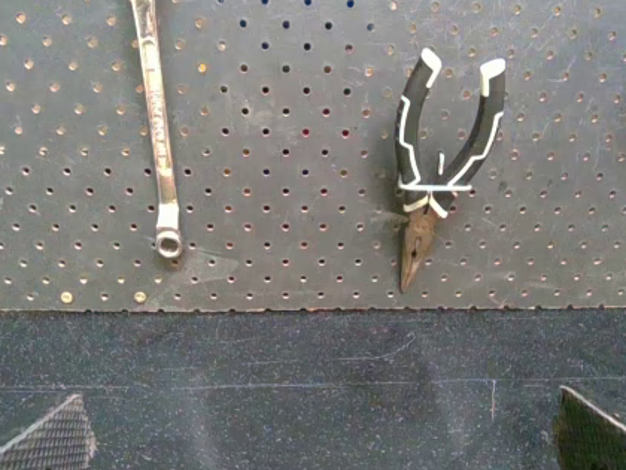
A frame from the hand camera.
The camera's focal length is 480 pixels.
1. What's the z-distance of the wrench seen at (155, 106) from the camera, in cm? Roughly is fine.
The camera is 30cm from the wrench seen at (155, 106).
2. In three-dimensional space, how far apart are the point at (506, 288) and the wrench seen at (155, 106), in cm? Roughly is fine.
About 28cm, straight-line.
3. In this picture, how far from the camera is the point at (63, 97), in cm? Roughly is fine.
Around 30cm.
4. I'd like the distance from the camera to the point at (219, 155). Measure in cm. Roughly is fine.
32cm from the camera.
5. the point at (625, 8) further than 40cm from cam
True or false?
false
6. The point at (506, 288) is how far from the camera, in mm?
The camera is 363mm from the point at (506, 288).
